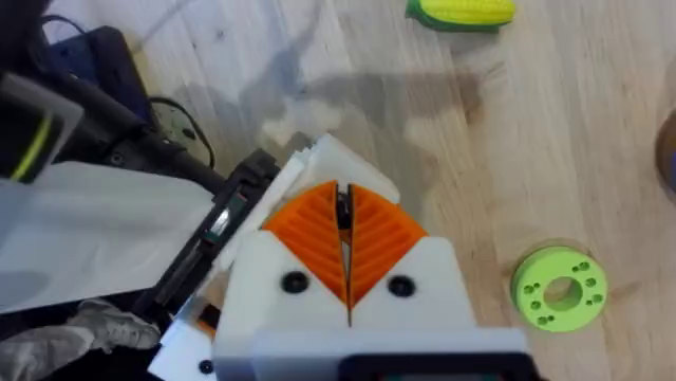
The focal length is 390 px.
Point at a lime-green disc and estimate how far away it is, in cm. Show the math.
Position in the image: (562, 315)
Edge pixels: (511, 289), (606, 289)
Size in pixels = 606 - 511 = 95 px
Physical size ≈ 9.1 cm
Distance = focal length × physical size / size in pixels = 390 × 9.1 / 95 = 37.4 cm
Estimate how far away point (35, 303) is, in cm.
14.0
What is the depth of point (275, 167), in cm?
21.6
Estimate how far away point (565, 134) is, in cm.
36.9
